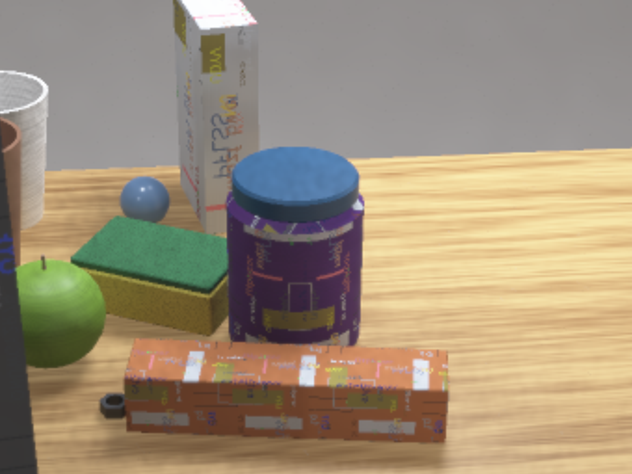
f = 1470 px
Compute the norm of the vector from the surface at (238, 101) to the jar seen at (294, 248). (Unit: cm) No need to be exact. Number only.
Answer:
19
Need depth of the jar seen at (294, 248) from the camera. (Unit: cm) No need to be exact. Number only.
Answer:
89
From where this photo was taken, how far away is the surface at (250, 181), in cm? No need to be exact. Number only.
Answer:
90
What's the depth of the surface at (346, 281) in this frame, in cm? No need to be exact. Number only.
Answer:
92
The surface at (158, 80) — depth, in cm? No need to be exact. Number only.
Answer:
294
